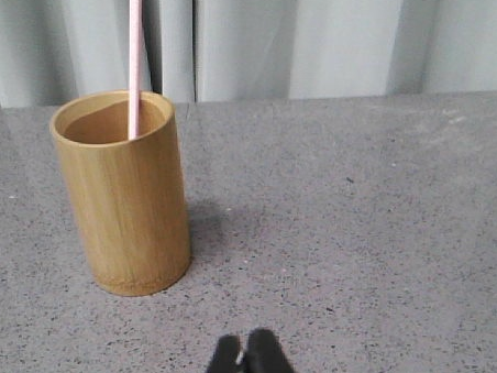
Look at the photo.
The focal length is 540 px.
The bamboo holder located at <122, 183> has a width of 7.5 cm.
